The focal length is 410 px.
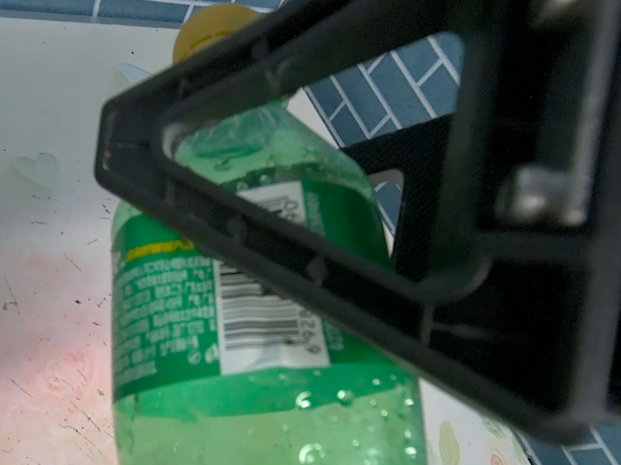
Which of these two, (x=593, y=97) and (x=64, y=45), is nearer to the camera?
(x=593, y=97)

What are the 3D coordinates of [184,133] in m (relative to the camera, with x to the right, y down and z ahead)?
(-0.022, -0.016, 0.072)

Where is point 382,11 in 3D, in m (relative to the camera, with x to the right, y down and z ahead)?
(0.008, -0.027, 0.064)

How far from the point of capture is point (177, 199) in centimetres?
6.7

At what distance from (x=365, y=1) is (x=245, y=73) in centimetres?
1.8

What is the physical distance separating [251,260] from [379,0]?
3.6 centimetres

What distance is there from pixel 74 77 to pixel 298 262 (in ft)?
1.350

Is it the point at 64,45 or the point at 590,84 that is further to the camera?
the point at 64,45

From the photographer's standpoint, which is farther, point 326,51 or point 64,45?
point 64,45

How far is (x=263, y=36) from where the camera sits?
0.068 m

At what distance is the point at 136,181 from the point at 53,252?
0.880 feet

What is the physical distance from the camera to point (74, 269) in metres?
0.285

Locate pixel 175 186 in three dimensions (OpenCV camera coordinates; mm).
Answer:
(-23, -7, 68)

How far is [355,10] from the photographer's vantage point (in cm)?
6.3

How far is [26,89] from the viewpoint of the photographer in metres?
0.338

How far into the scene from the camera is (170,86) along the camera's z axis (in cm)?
7.1

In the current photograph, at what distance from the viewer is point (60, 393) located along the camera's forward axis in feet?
0.768

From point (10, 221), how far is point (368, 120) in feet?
1.649

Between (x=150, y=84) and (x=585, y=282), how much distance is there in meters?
0.066

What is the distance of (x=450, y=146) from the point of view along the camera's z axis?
0.063m

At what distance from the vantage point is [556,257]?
0.048 metres
